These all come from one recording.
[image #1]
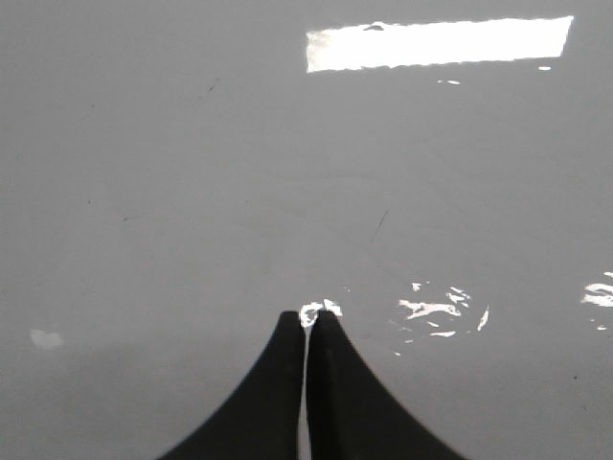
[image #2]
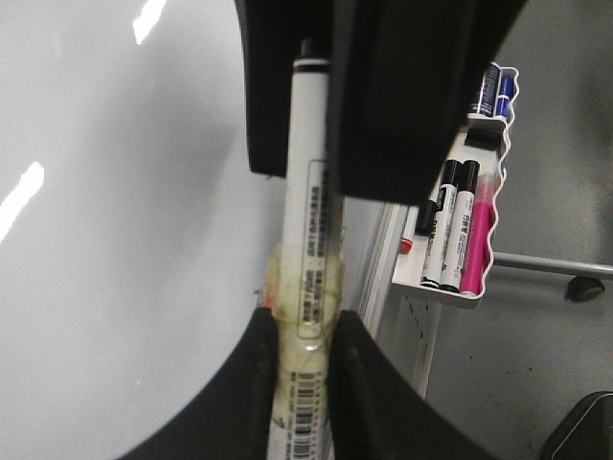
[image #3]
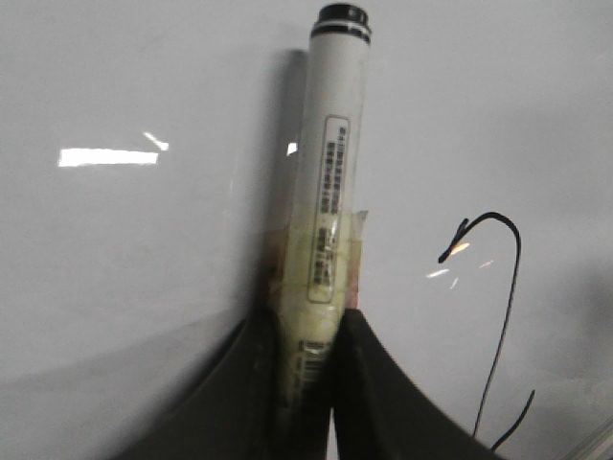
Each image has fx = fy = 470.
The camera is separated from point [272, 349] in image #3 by 92 millimeters.
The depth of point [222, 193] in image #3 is 106 millimeters.
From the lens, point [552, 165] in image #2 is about 1094 millimeters away.
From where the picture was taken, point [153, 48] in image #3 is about 95 millimeters away.
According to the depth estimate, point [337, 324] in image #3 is 97 millimeters from the camera.
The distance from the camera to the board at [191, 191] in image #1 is 226 millimeters.
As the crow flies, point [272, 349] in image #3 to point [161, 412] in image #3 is 31 millimeters.
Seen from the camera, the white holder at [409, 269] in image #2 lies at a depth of 418 millimeters.
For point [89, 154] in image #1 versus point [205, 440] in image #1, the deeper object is point [89, 154] in image #1.
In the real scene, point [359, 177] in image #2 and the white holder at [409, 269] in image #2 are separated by 346 millimeters, point to point.
